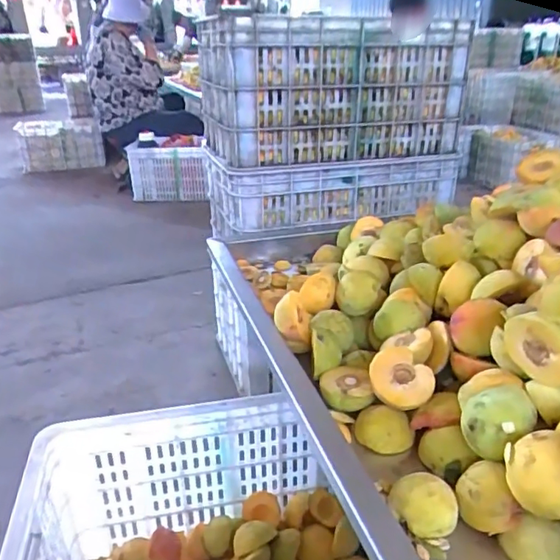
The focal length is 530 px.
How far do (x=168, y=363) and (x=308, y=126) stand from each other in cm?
73.6

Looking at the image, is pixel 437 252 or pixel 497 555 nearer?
pixel 497 555

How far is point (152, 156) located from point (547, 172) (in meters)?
2.204

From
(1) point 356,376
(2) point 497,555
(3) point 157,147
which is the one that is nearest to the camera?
(2) point 497,555

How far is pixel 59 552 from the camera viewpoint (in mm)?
722

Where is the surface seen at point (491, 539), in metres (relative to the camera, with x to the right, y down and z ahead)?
(0.175, 0.215, 0.437)

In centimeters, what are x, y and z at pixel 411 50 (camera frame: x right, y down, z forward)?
(25.9, -45.2, 103.9)

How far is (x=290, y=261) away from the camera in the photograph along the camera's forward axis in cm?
95.2

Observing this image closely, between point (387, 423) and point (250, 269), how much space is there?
1.404 feet

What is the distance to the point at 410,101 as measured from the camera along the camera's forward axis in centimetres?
107.8

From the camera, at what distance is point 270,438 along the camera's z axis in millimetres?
828

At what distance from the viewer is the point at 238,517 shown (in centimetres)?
85.4

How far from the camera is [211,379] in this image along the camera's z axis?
1.349 metres

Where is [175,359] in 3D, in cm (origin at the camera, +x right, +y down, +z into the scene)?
(-28.1, 21.2, 141.3)

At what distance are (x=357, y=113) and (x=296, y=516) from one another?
751 millimetres

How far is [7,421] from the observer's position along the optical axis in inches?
46.40

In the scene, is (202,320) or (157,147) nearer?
(202,320)

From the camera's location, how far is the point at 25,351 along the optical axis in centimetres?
144.2

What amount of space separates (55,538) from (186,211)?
7.024ft

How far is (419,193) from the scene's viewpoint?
1185 millimetres

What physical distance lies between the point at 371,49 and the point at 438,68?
15.1cm

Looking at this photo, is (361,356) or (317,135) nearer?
(361,356)

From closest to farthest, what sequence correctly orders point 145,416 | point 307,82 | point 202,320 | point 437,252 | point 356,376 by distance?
1. point 356,376
2. point 437,252
3. point 145,416
4. point 307,82
5. point 202,320
